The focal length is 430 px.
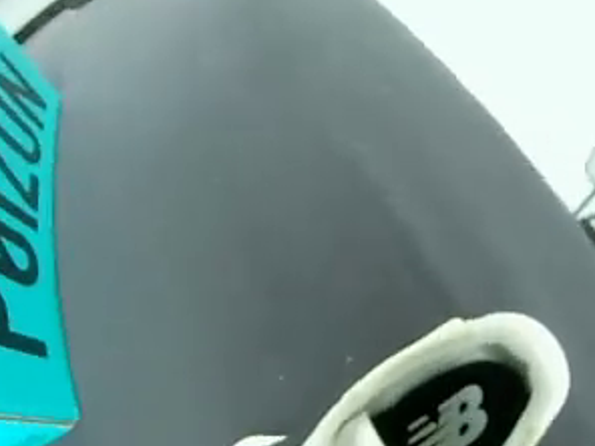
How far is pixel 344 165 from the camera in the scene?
1.068 feet

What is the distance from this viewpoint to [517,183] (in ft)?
0.949

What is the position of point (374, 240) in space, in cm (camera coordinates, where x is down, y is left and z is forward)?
(1.2, -5.4, 29.2)

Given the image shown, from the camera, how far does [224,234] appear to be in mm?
322

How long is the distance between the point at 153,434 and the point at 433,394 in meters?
0.200

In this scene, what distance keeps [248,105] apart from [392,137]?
0.137m

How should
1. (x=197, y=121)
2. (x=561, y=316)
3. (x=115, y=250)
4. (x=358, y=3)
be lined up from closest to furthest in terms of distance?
(x=561, y=316)
(x=115, y=250)
(x=197, y=121)
(x=358, y=3)

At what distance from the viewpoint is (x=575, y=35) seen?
4.481 ft

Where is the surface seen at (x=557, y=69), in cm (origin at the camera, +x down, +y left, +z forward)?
(-61.7, -89.0, 128.3)

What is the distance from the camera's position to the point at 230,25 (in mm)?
452

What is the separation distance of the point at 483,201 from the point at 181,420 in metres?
0.266

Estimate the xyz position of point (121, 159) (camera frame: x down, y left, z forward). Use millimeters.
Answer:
(-66, 175, 389)

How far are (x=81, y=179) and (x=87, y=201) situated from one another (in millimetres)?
34

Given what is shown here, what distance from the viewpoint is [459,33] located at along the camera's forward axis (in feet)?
4.724

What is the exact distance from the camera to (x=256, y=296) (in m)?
0.293

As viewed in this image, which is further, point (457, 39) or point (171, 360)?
point (457, 39)

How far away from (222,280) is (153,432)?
12.1 centimetres

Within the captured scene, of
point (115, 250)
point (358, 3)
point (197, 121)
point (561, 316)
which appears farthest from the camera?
point (358, 3)

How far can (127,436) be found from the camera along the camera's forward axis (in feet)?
0.889

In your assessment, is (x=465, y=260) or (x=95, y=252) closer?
(x=465, y=260)

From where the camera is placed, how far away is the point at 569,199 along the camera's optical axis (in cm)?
101.8

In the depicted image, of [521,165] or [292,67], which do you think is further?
[292,67]

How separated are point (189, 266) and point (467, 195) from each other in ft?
0.698
